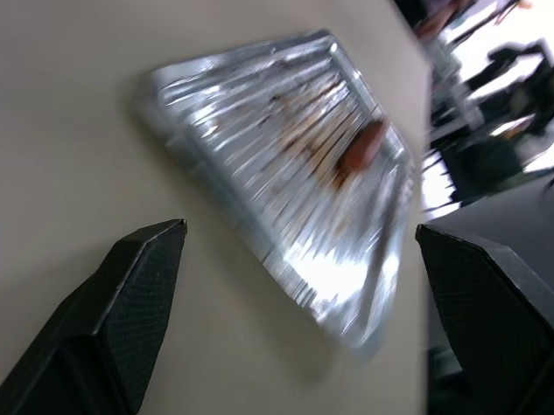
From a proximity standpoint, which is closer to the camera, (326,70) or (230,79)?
(230,79)

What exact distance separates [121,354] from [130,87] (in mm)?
90

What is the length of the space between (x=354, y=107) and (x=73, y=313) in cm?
24.6

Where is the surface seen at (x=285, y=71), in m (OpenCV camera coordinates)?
(0.005, -0.082, 0.207)

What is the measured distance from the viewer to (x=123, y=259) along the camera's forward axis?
0.070m

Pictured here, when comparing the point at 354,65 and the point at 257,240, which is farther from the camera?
the point at 354,65

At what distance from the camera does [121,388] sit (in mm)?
62

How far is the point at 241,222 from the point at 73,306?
7.4 centimetres

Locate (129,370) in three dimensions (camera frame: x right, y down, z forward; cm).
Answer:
(-2.8, 3.1, 6.5)

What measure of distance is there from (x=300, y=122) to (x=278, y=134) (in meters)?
0.026

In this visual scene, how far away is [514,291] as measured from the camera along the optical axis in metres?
0.063

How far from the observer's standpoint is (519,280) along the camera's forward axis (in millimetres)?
64

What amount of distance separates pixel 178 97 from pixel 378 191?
15.6 cm

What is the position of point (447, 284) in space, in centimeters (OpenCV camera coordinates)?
(4.2, 1.9, 8.5)

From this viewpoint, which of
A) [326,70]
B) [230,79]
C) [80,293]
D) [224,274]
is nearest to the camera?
[80,293]

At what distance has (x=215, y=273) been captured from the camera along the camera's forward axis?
0.113m

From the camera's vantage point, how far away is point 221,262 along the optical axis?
0.384 feet

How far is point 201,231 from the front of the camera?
0.381 ft

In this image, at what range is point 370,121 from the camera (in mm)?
269

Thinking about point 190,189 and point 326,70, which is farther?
point 326,70

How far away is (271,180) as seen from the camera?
0.160 meters

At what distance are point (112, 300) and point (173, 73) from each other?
98 mm

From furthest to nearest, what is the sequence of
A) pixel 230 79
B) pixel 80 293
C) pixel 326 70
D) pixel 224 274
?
pixel 326 70, pixel 230 79, pixel 224 274, pixel 80 293
